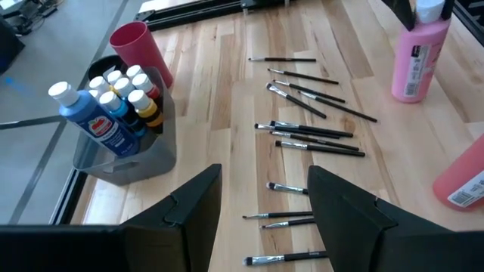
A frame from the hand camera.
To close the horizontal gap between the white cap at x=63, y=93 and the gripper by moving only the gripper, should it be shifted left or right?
left

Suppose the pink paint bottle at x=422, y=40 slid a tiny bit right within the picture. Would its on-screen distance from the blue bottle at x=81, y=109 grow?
yes

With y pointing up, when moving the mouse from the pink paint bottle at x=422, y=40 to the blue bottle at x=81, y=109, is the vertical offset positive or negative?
negative

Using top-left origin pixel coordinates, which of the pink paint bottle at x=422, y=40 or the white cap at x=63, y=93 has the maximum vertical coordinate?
the white cap

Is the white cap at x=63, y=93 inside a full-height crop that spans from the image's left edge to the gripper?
yes

